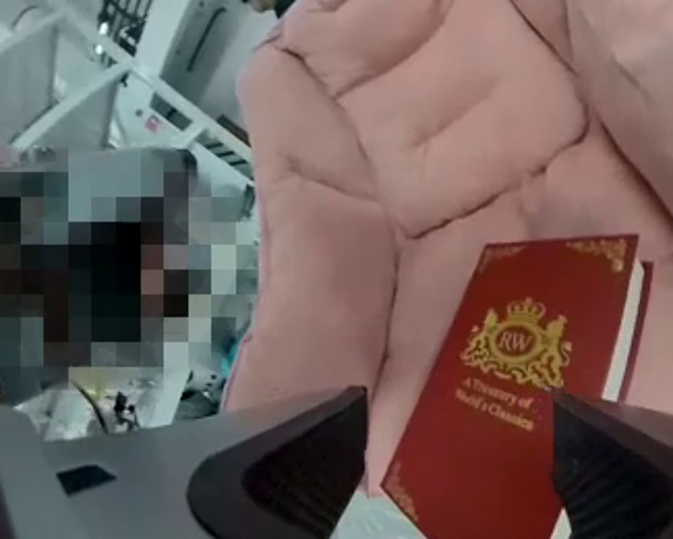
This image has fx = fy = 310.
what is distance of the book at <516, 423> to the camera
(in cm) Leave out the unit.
18.7
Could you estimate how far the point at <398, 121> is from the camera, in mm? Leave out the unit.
480
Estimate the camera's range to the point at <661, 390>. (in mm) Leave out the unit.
124
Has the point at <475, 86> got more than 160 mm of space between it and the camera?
Yes
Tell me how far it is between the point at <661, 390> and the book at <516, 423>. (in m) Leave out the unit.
0.104
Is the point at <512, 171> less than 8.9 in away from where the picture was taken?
No
